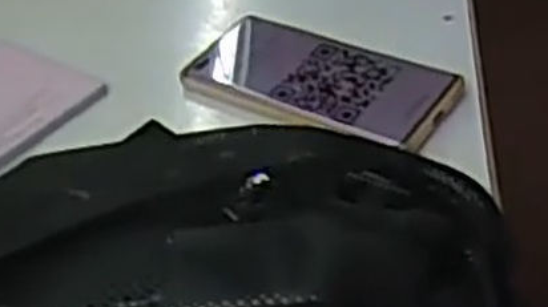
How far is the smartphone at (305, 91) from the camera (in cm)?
63.3
